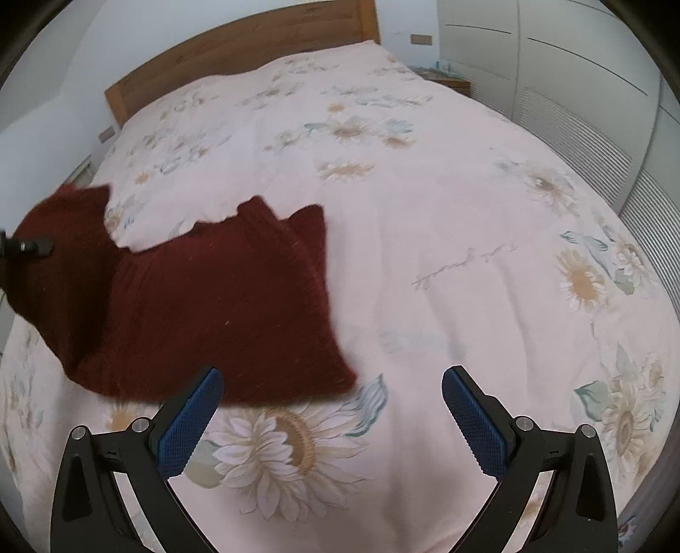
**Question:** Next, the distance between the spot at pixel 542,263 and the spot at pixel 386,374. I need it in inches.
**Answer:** Approx. 8.5 in.

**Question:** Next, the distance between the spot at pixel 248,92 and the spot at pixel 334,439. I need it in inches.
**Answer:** Approx. 47.2 in.

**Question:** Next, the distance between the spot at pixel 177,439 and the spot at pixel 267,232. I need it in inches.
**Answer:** Approx. 9.0 in.

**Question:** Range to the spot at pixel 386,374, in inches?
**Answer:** Approx. 7.6 in.

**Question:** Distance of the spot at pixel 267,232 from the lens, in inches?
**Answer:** Approx. 10.3 in.

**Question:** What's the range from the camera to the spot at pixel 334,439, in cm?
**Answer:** Approx. 17.3 cm.

